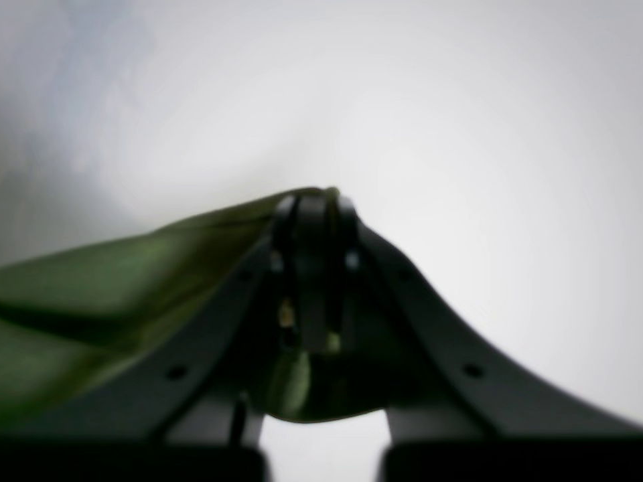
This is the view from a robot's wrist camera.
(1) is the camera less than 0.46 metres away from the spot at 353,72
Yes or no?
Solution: Yes.
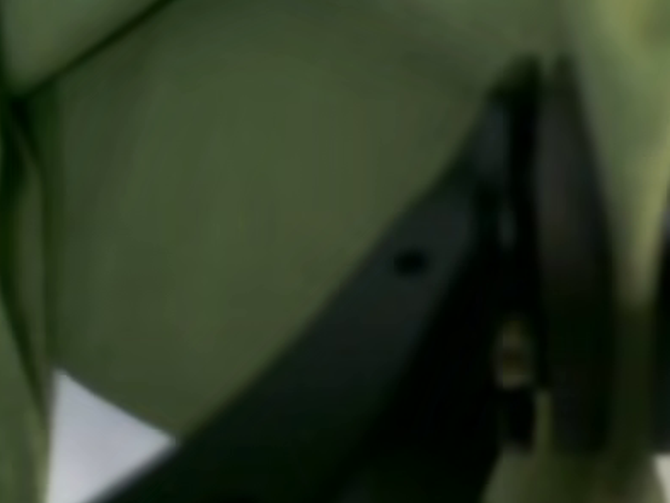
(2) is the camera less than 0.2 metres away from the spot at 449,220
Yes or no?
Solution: Yes.
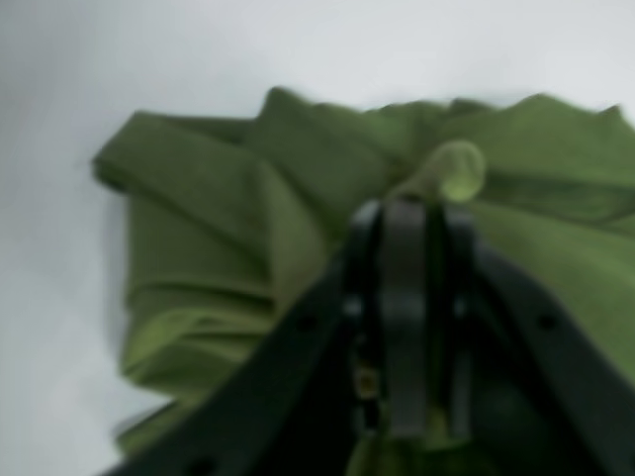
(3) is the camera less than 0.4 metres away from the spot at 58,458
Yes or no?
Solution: Yes.
